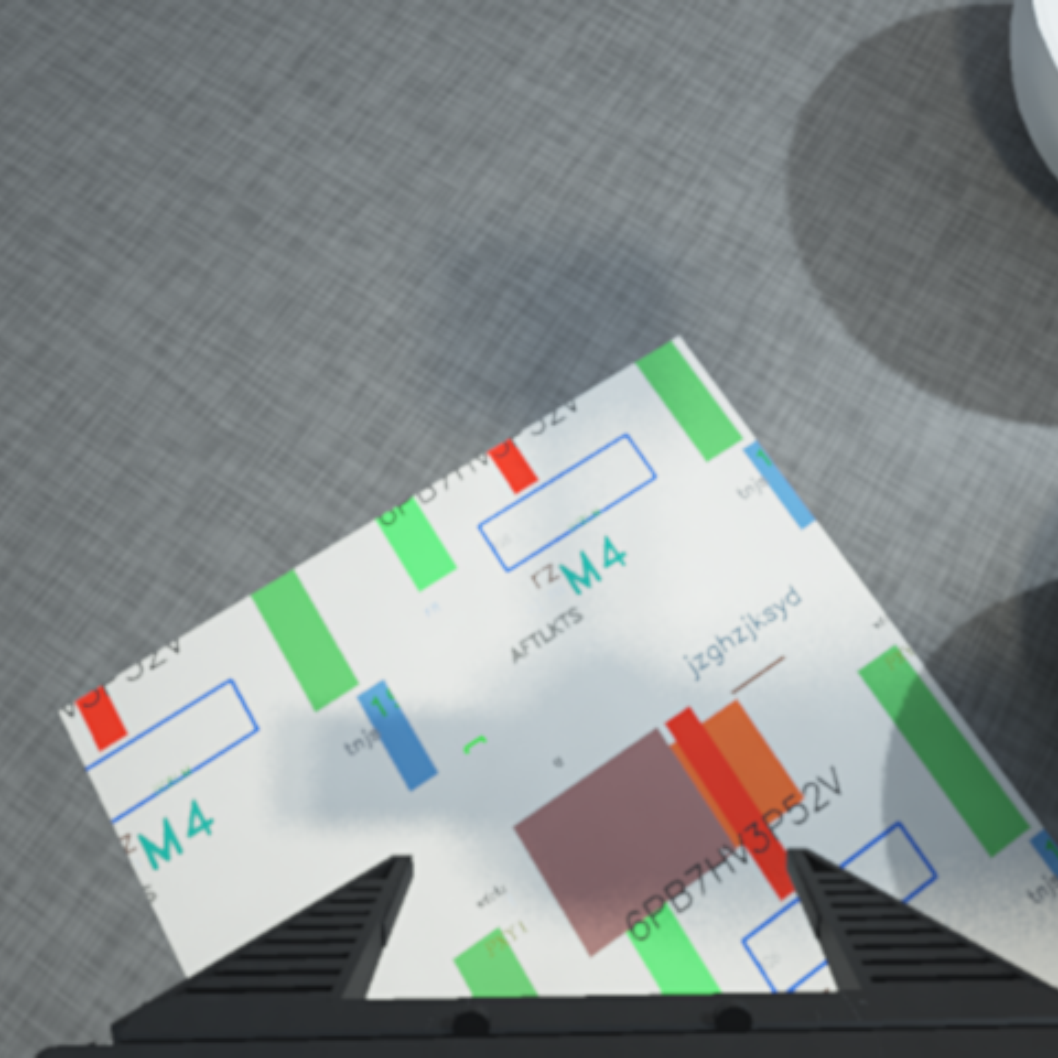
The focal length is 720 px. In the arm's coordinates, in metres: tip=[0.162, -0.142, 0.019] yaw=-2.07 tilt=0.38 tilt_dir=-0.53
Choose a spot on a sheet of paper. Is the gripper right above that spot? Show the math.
Sheet of paper: at (585, 735)
Where the gripper would land: (596, 815)
Offset right in the image: about -0.003 m
Offset up in the image: about 0.021 m
Image right, in the arm's axes = (cos(yaw), sin(yaw)) = (cos(-2.07), sin(-2.07)) = (-0.479, -0.878)
Image up, in the arm's axes = (-sin(yaw), cos(yaw)) = (0.878, -0.479)
Move = offset right * image right + offset up * image up = -0.003 * (-0.479, -0.878) + 0.021 * (0.878, -0.479) = (0.020, -0.007) m
Goal = tip + move = (0.162, -0.142) + (0.020, -0.007) = (0.182, -0.149) m
Distance to move = sqrt(0.020^2 + (-0.007)^2) = 0.021 m
Lined up (within 0.02 m)? 0.021 >= 0.02, so no
